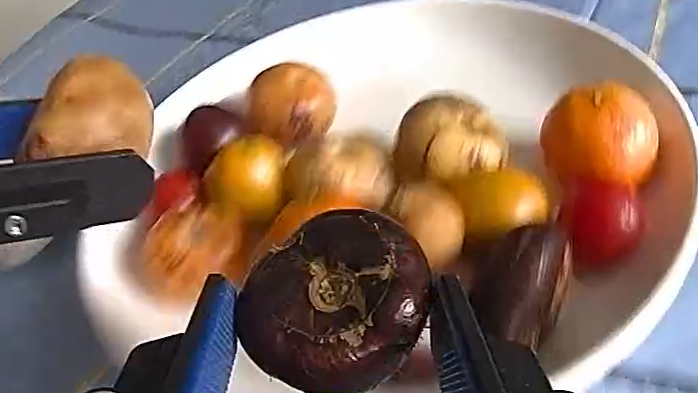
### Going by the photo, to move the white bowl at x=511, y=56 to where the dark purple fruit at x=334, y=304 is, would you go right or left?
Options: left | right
left

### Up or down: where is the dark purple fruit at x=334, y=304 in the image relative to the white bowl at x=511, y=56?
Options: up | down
down

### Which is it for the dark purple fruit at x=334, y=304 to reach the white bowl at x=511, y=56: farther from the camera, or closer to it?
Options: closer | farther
farther

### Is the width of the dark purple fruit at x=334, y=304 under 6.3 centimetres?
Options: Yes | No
Yes

